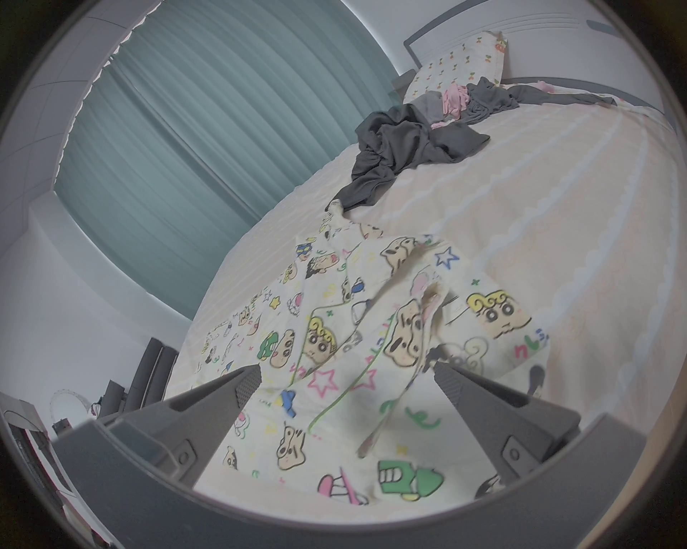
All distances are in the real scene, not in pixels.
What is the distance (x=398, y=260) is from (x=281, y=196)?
1473 millimetres

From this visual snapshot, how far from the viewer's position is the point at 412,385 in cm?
11.1

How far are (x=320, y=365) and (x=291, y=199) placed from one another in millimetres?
960

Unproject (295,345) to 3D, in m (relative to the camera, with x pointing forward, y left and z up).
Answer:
(0.204, 0.055, -0.083)

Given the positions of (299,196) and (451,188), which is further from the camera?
(299,196)

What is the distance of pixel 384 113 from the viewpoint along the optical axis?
319 mm

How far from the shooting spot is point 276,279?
37.1 centimetres

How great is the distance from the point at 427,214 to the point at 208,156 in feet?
5.391

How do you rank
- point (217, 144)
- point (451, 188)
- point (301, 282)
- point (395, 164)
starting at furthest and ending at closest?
point (217, 144) → point (395, 164) → point (301, 282) → point (451, 188)

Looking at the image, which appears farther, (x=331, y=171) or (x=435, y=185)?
(x=331, y=171)

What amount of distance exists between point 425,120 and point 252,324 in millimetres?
536

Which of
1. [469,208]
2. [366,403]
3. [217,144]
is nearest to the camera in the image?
[366,403]

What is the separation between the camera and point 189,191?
1176mm

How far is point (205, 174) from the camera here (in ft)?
3.746

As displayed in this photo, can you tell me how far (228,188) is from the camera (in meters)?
1.255

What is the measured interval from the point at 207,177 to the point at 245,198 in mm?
368

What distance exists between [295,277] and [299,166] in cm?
131.4

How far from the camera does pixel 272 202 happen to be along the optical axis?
140.7 cm

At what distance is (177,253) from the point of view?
1446 mm

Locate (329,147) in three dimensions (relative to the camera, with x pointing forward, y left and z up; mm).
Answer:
(1258, 108, 988)

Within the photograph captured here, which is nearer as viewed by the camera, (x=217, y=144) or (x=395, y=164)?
(x=395, y=164)

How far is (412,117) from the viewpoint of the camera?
29.9cm

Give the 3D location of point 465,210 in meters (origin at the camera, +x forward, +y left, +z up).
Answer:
(0.190, -0.146, 0.077)
